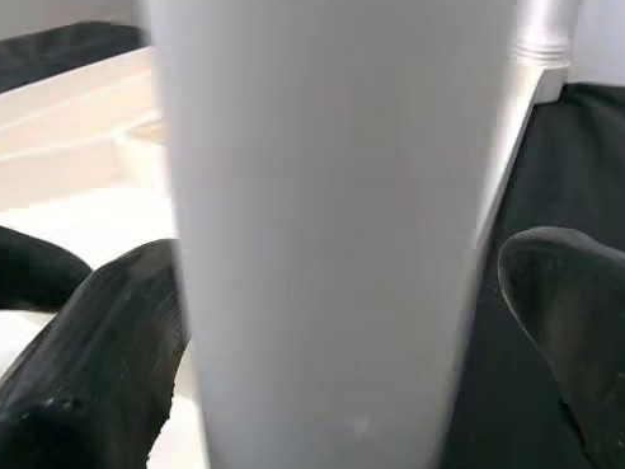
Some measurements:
what is distance of the surface at column 151, row 389 to the camera
[centimeters] Answer: 6.7 cm.
what is distance of the surface at column 581, row 190 to the camera
[centimeters] Answer: 32.3 cm.
what is distance of the surface at column 541, row 258 to the camera
[centimeters] Answer: 8.6 cm.
what is distance of the surface at column 545, row 341 to the camera
[centimeters] Answer: 8.5 cm.
what is distance of the surface at column 592, row 263 to the camera
[centimeters] Answer: 7.6 cm.
